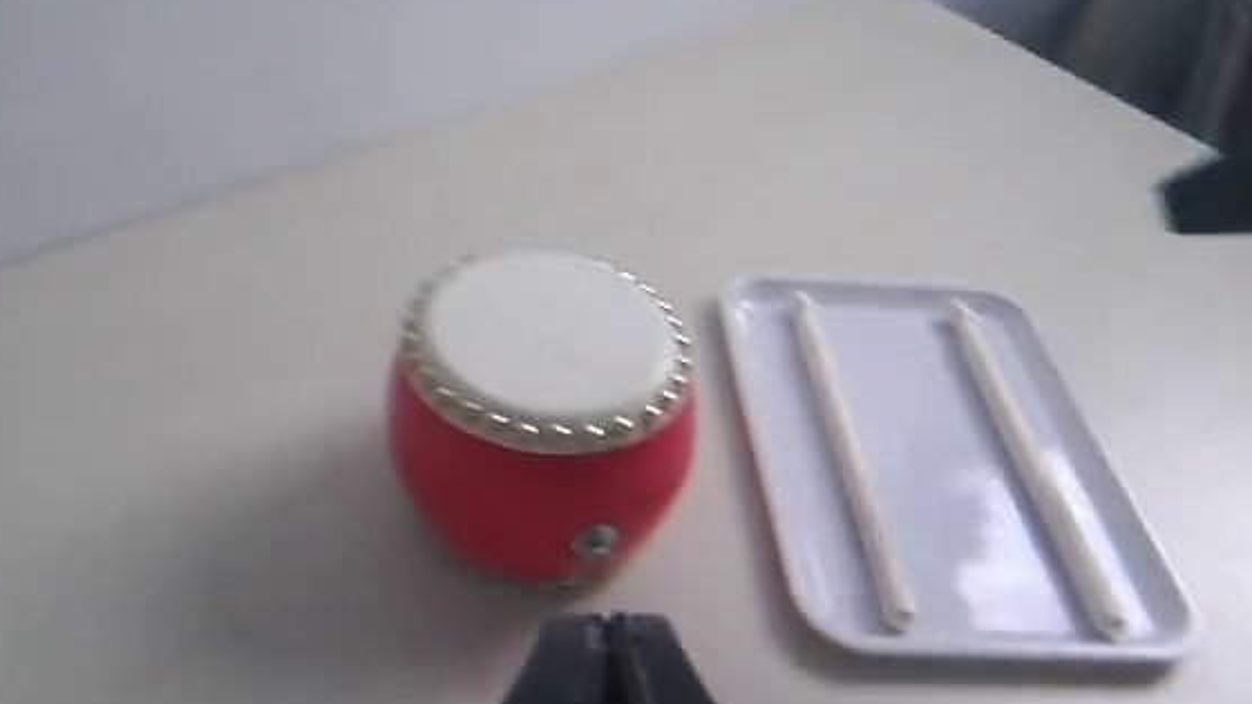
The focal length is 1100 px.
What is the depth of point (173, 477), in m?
0.52
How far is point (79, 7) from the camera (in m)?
0.54
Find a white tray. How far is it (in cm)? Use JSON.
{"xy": [996, 595], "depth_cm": 52.6}
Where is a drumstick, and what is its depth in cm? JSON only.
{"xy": [895, 602], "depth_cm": 51.3}
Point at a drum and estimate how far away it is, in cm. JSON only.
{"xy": [537, 396], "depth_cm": 42.9}
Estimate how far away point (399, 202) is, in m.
0.69
